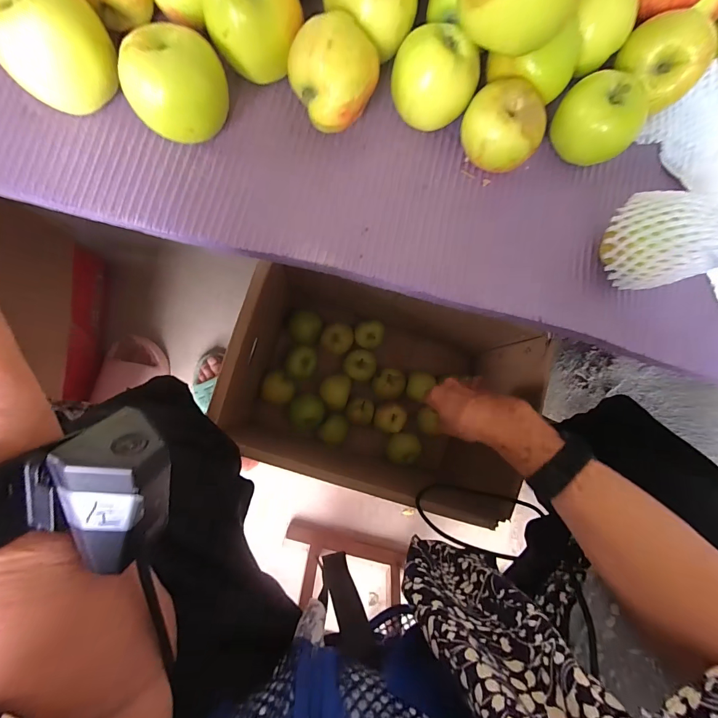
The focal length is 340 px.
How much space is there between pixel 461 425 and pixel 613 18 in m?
0.358

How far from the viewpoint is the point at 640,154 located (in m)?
0.309

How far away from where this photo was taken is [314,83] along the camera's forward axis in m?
0.239

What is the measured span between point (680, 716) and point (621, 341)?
233 millimetres

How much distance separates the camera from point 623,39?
27.3 cm

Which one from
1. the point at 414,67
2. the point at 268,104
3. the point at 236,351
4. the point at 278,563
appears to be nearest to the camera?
the point at 414,67

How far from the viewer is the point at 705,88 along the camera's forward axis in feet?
0.946

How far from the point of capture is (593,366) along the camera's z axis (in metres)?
0.611

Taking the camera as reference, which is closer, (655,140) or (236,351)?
(655,140)

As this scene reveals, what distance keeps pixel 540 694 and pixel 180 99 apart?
1.385ft

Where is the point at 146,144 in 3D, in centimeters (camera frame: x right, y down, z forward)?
(-16.3, -16.5, 26.5)

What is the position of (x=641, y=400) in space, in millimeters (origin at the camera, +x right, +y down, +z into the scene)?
(414, 61, 504)

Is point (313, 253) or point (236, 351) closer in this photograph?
point (313, 253)

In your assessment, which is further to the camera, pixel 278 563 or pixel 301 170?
pixel 278 563

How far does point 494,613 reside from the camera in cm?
25.0

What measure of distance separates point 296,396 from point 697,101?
613mm

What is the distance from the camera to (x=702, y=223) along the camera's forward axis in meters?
0.227

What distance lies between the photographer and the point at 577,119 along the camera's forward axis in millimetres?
270

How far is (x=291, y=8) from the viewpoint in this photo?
0.765 feet

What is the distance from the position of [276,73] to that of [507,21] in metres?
0.159

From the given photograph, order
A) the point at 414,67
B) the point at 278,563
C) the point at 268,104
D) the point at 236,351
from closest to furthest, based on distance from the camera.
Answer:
the point at 414,67 → the point at 268,104 → the point at 236,351 → the point at 278,563

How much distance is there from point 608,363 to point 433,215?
0.480 meters

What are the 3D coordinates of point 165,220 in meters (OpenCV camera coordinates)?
(-0.147, -0.105, 0.261)
